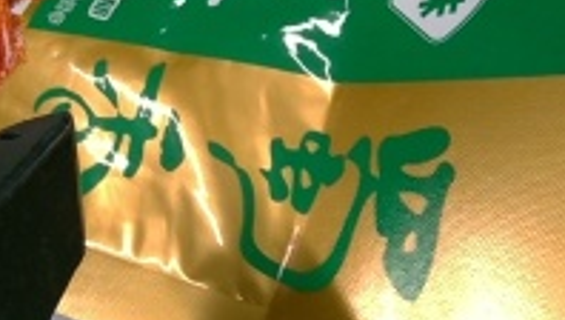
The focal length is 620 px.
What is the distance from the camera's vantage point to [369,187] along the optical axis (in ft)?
0.358

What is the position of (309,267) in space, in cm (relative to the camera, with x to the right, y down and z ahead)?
(0.5, 1.8, 11.0)

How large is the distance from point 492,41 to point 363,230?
4.0cm

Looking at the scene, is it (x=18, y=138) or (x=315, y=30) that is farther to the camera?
(x=315, y=30)

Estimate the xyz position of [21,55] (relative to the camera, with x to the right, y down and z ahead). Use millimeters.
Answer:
(-64, -26, 149)

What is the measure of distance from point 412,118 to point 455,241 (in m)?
0.023

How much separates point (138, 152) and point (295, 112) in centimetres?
3.5

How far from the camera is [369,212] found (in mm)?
107

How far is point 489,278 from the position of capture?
0.095 metres

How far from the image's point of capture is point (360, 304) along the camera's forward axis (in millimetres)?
103

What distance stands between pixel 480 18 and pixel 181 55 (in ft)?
0.205

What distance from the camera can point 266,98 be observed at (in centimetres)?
12.3

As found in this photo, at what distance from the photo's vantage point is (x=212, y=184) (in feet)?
0.398

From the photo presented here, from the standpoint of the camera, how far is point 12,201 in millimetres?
74

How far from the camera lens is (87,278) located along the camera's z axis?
0.127 metres

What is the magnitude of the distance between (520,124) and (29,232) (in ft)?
0.247

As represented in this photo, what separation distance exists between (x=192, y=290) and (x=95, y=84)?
53mm

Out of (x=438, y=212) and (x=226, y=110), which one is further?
(x=226, y=110)

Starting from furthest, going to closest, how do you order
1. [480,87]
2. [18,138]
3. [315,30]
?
[315,30], [480,87], [18,138]

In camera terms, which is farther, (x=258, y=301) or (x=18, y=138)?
(x=258, y=301)

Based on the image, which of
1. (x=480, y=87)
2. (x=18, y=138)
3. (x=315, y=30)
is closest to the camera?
(x=18, y=138)

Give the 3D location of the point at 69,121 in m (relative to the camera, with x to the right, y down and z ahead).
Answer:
(-0.032, -0.006, 0.092)

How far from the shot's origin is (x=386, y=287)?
102 millimetres
